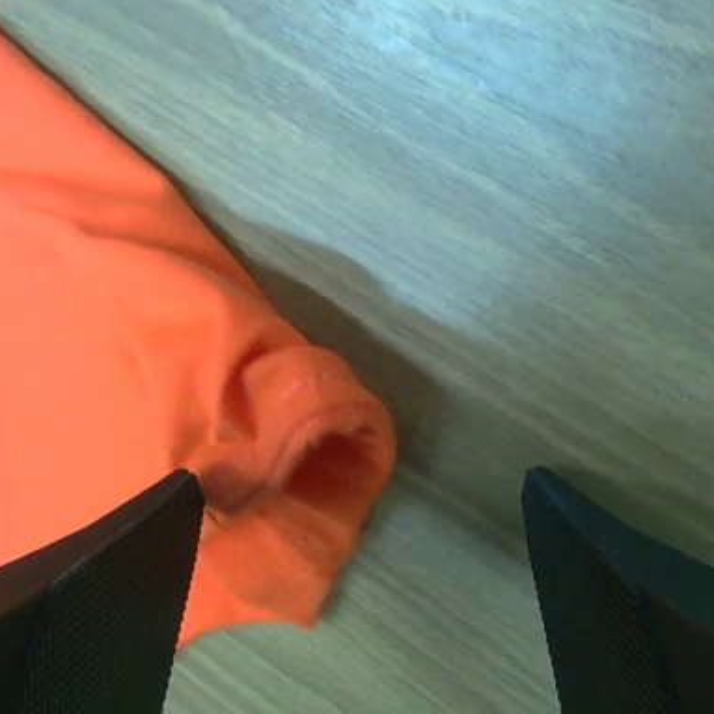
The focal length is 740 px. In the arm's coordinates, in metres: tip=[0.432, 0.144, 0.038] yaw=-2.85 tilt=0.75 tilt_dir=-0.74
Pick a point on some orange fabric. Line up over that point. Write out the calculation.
Orange fabric: at (23, 338)
Spot straight below the gripper: (378, 473)
Error right in the image ≈ -0.115 m
Error up in the image ≈ 0.021 m
Image right, in the arm's axes = (cos(yaw), sin(yaw)) = (cos(-2.85), sin(-2.85)) = (-0.958, -0.287)
Image up, in the arm's axes = (-sin(yaw), cos(yaw)) = (0.287, -0.958)
Move = error right × image right + error up × image up = -0.115 × (-0.958, -0.287) + 0.021 × (0.287, -0.958) = (0.116, 0.013) m
Goal = tip + move = (0.432, 0.144) + (0.116, 0.013) = (0.548, 0.157) m
Length of the move = √(0.116² + 0.013²) = 0.117 m
Lined up before the move (within 0.02 m)? 0.117 ≥ 0.02, so no
